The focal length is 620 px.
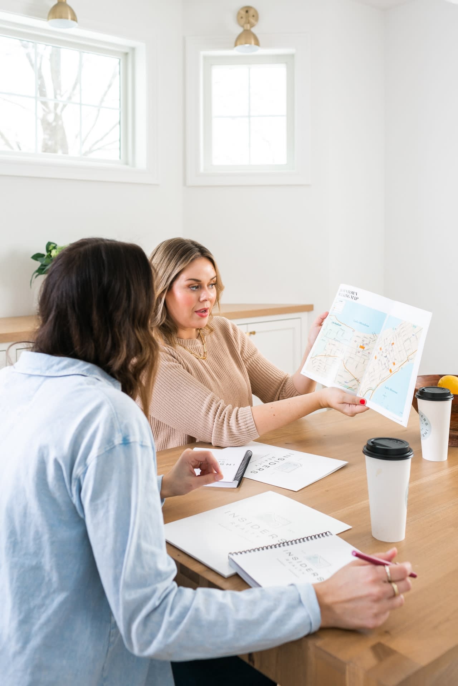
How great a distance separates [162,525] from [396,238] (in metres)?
3.43

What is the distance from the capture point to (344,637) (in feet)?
2.52

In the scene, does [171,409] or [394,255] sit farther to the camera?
[394,255]

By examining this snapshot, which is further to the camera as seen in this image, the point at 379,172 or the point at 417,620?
the point at 379,172

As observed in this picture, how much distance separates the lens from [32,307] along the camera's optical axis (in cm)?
320

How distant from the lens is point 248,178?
366 centimetres

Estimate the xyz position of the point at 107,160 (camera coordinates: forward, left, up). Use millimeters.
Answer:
(3537, 690, 1039)

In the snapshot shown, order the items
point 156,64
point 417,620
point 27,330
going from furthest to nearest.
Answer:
1. point 156,64
2. point 27,330
3. point 417,620

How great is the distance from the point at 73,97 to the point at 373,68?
1.81 metres

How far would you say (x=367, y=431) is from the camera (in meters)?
1.71

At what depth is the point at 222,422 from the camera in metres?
1.60

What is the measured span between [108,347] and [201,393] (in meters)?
0.86

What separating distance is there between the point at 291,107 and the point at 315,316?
1.26 meters

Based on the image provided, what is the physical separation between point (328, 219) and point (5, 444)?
305 cm

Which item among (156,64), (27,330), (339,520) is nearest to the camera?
(339,520)

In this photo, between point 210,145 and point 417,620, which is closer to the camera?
point 417,620

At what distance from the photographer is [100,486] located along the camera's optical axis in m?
0.73

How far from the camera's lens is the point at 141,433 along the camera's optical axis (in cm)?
78

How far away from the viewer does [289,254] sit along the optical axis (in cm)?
371

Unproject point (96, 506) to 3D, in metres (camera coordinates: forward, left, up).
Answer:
(0.73, 0.16, -0.19)

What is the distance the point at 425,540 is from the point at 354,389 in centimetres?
54

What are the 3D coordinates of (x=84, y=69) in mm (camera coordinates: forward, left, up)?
(3412, 793, 1499)

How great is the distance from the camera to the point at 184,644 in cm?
73
